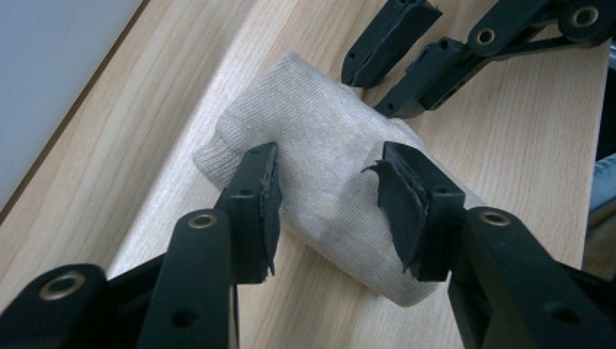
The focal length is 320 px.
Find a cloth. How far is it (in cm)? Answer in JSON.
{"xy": [295, 111], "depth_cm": 10.0}
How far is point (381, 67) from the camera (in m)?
0.132
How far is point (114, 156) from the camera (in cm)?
12.8
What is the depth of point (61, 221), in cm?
12.0
